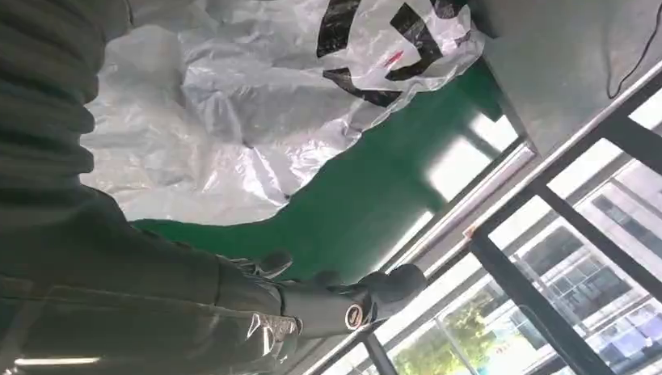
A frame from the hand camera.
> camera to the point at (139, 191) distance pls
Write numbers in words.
Twenty-two centimetres
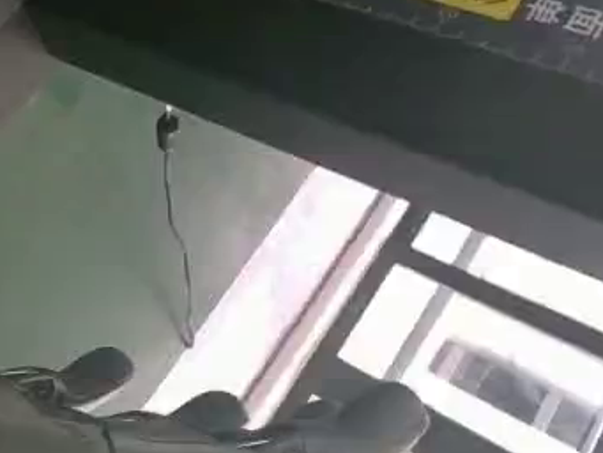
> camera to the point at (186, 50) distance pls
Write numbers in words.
Thirty-one centimetres
